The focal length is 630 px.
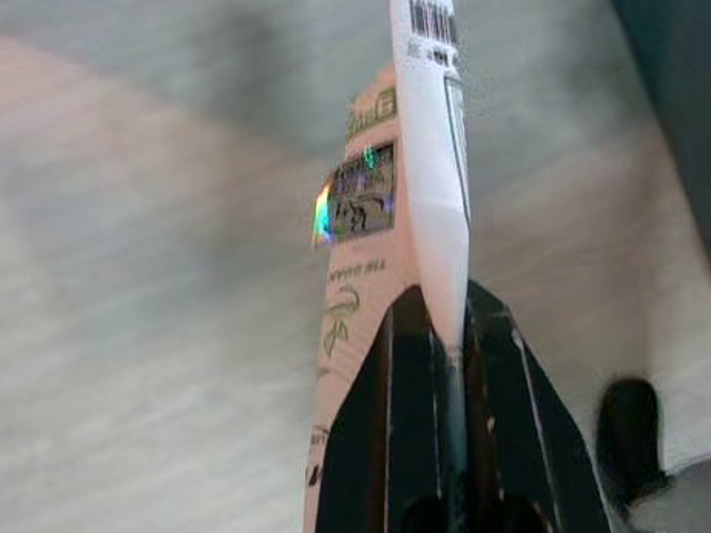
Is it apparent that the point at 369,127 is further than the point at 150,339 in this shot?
No

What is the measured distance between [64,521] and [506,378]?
2.200 ft

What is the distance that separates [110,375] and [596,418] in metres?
0.49

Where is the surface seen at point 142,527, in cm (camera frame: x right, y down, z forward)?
(-20.6, 25.3, 63.3)

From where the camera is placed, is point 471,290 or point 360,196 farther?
point 360,196

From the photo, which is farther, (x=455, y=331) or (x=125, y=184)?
(x=125, y=184)

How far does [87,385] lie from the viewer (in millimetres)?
642

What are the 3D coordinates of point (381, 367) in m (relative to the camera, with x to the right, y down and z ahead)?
(0.003, 0.013, 0.081)

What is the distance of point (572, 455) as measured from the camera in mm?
72

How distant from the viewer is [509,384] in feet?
0.26

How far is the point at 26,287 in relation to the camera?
0.65 meters

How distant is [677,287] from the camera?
25.54 inches

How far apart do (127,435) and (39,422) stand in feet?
0.28

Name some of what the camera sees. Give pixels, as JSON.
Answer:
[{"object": "flat paper packet", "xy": [404, 197]}]

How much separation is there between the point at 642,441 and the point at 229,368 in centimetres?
42.0

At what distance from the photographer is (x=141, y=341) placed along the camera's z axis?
2.118 ft

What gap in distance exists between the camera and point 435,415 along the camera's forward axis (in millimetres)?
74

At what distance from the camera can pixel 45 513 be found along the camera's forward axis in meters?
0.63
